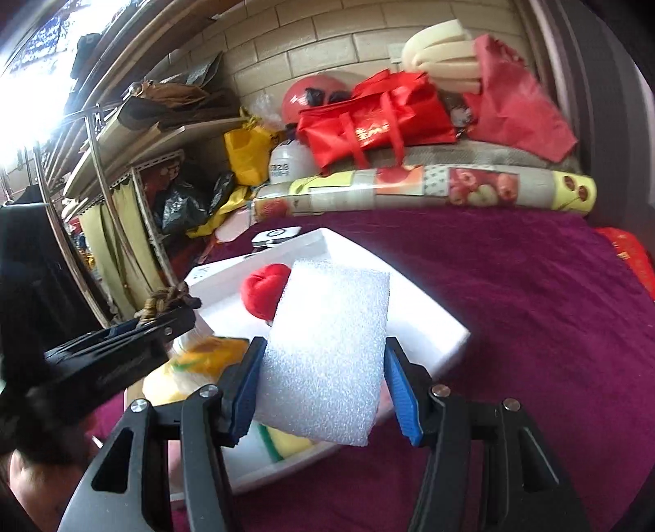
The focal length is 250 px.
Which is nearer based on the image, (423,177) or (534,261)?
(534,261)

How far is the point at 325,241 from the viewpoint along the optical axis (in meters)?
0.353

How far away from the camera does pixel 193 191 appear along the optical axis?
84.0cm

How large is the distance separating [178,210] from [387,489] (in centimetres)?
101.5

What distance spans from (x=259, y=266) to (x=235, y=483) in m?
0.263

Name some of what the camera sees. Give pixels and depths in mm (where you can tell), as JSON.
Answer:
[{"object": "hair tie", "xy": [164, 301]}, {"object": "white foam block", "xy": [328, 348], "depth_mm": 109}, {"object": "red plush ball", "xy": [264, 293], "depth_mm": 254}]

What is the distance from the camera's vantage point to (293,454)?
13.1 centimetres

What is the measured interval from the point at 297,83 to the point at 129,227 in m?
0.896

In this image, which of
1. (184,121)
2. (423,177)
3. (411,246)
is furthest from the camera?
(184,121)

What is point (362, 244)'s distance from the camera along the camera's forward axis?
0.420m

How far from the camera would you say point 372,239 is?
425 millimetres

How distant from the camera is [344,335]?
112mm

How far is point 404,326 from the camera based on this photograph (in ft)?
0.774

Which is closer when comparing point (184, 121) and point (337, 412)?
point (337, 412)

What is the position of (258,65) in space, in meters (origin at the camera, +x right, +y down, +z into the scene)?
(-0.281, -0.897, 0.760)

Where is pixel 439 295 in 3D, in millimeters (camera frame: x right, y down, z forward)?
(135, 21, 277)

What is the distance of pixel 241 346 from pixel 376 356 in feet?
0.516

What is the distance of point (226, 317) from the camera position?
30.8 cm
